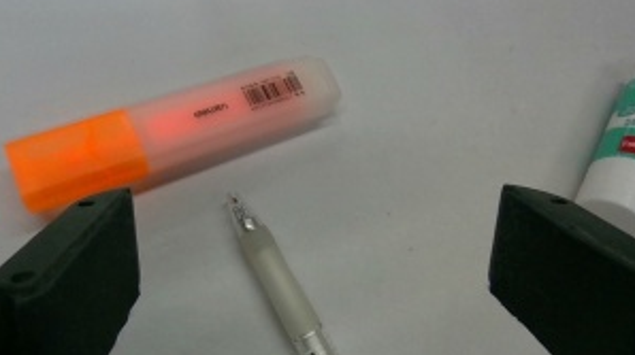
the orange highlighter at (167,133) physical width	0.030 m
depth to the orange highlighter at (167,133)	0.161 m
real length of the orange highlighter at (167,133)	0.120 m
